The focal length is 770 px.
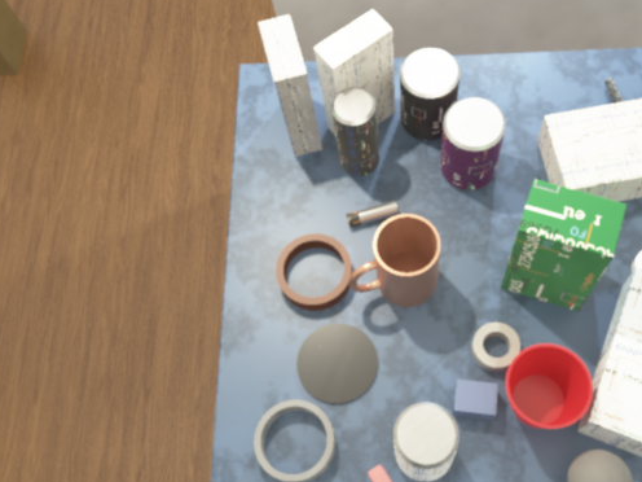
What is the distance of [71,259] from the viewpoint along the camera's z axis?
2024 mm

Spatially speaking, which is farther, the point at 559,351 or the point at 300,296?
the point at 300,296

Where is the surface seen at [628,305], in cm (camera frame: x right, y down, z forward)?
(34.5, 7.2, 84.6)

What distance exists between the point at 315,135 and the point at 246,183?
0.114 metres

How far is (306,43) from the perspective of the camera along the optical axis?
160.1cm

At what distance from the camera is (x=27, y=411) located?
1873 millimetres

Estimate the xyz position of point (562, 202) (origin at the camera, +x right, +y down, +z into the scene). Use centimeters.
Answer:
(25.0, -4.0, 78.4)

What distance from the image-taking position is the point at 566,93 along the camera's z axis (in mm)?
1037

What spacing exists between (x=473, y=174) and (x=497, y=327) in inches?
7.60

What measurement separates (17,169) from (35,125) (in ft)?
0.469

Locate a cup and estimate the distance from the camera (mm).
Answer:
(548, 386), 879 mm

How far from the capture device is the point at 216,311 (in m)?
1.923

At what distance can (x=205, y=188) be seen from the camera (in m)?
2.067

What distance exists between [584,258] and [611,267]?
17.4cm

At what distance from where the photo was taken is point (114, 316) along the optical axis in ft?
6.387

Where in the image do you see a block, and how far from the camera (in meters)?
(475, 399), 0.859 meters

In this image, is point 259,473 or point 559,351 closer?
point 559,351

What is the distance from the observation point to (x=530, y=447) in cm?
85.8

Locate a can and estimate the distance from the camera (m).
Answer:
(427, 92), 0.931 m
